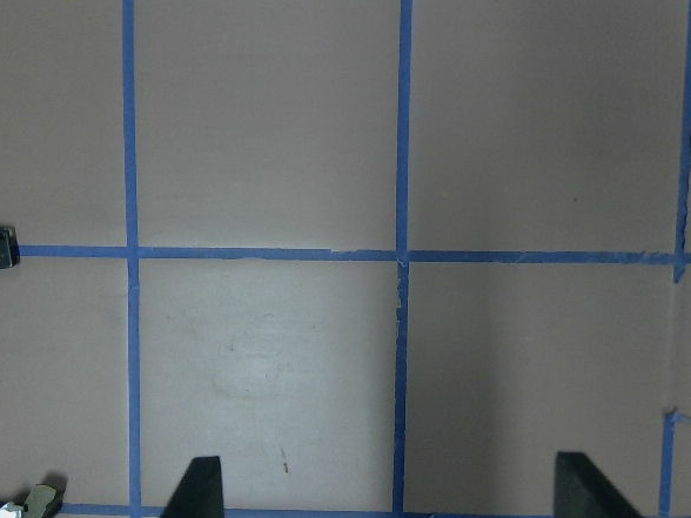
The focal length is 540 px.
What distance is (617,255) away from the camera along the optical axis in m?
0.477

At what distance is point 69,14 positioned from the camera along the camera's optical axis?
1.554ft

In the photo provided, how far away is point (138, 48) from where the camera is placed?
47.4 centimetres

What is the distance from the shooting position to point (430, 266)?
48.1cm

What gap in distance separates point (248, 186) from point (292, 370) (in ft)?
0.556

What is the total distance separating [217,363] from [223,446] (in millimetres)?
78

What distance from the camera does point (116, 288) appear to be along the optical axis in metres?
0.488

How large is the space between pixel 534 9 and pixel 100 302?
1.502ft

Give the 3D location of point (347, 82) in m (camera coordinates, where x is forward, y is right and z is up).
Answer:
(0.473, 0.002, 0.153)

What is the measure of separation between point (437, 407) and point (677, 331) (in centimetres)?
22.2

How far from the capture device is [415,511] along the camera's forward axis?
496 mm

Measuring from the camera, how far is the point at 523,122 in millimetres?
472

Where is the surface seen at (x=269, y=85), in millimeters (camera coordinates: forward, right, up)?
(474, -66, 151)

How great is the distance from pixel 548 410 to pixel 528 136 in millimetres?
244

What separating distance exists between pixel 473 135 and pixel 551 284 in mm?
149

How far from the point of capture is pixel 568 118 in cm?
47.1

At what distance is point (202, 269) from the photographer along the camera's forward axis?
1.593 ft

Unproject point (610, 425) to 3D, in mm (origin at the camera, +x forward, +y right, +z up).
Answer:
(487, 239, -150)
